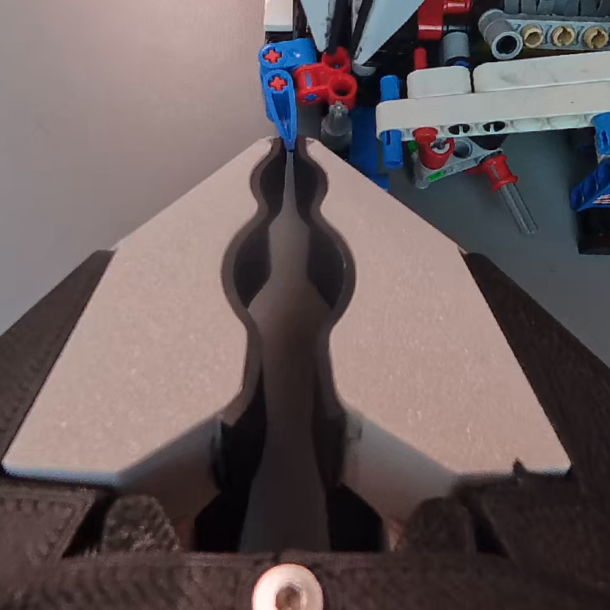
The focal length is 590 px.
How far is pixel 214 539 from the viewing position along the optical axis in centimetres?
14.9

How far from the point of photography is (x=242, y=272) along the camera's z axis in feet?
0.331

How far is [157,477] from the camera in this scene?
69mm

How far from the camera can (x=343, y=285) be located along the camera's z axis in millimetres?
94

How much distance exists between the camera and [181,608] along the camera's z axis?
0.181 feet

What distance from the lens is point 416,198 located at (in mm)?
168
